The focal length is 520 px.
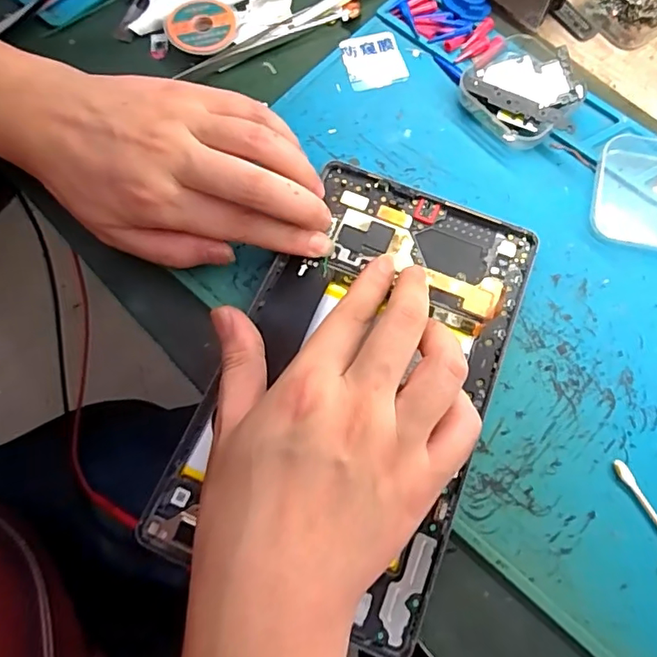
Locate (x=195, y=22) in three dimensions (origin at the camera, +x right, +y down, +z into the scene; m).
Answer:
(-0.083, -0.196, 0.318)

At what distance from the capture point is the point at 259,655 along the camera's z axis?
0.651 feet

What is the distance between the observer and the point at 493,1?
0.309 metres

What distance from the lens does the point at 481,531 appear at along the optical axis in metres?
0.252

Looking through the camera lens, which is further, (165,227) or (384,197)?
(384,197)

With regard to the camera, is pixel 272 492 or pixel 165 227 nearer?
pixel 272 492

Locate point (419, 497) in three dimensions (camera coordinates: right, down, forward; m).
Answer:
(0.038, 0.065, 0.220)

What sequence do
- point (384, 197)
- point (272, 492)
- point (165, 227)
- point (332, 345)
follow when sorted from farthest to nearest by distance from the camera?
1. point (384, 197)
2. point (165, 227)
3. point (332, 345)
4. point (272, 492)

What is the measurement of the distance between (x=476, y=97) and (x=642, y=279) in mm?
142

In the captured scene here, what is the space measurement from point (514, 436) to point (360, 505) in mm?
94

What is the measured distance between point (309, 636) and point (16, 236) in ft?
3.893

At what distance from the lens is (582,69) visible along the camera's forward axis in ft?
0.998

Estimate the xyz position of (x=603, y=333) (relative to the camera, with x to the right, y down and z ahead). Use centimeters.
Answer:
(14.7, 0.2, 26.5)

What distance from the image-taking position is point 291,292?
0.278 metres

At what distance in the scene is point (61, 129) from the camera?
255 millimetres

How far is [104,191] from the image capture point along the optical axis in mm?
253

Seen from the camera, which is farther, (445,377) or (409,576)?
(409,576)

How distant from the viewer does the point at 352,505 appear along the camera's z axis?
0.210m

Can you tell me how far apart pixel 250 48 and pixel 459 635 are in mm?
336

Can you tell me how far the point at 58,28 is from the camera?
0.333m

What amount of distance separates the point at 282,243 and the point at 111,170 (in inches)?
3.35

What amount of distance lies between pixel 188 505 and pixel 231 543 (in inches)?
2.32

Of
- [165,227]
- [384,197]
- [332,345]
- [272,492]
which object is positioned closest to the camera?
[272,492]
